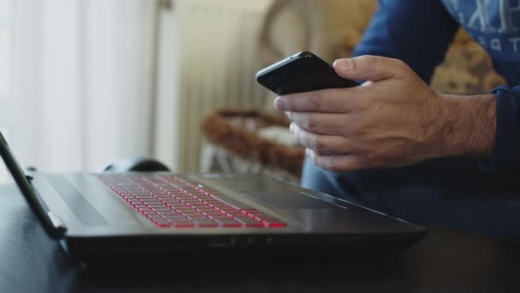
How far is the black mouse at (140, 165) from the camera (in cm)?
71.7
